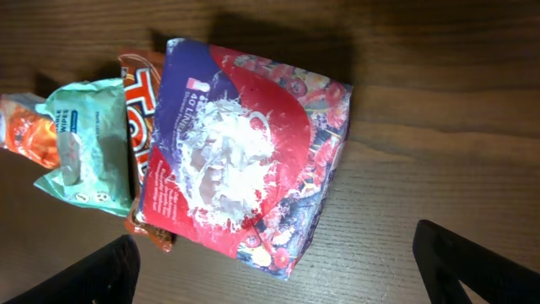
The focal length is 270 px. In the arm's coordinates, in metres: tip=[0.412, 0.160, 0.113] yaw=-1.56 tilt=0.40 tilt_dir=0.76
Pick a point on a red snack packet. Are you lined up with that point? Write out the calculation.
Red snack packet: at (141, 62)
Where the gripper would land: (299, 196)
Error right in the image ~ -0.119 m
Error up in the image ~ 0.083 m
Image right, in the arm's axes = (cos(yaw), sin(yaw)) = (cos(-1.56), sin(-1.56)) = (0.011, -1.000)
Image up, in the arm's axes = (-sin(yaw), cos(yaw)) = (1.000, 0.011)
Move = error right * image right + error up * image up = -0.119 * (0.011, -1.000) + 0.083 * (1.000, 0.011) = (0.082, 0.120) m
Target = tip + move = (0.412, 0.160) + (0.082, 0.120) = (0.494, 0.280) m
Distance to move = sqrt(0.082**2 + 0.120**2) = 0.145 m
Lined up (within 0.02 m)? 0.145 >= 0.02, so no
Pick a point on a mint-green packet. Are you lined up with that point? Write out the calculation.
Mint-green packet: at (89, 182)
Where the gripper would land: (299, 196)
Error right in the image ~ -0.182 m
Error up in the image ~ -0.011 m (as if seen from straight overhead; perspective puts the point's pixel above the landing spot)
Image right, in the arm's axes = (cos(yaw), sin(yaw)) = (cos(-1.56), sin(-1.56)) = (0.011, -1.000)
Image up, in the arm's axes = (-sin(yaw), cos(yaw)) = (1.000, 0.011)
Move = error right * image right + error up * image up = -0.182 * (0.011, -1.000) + (-0.011) * (1.000, 0.011) = (-0.013, 0.182) m
Target = tip + move = (0.412, 0.160) + (-0.013, 0.182) = (0.399, 0.342) m
Distance to move = sqrt((-0.013)**2 + 0.182**2) = 0.182 m
Lined up (within 0.02 m)? 0.182 >= 0.02, so no
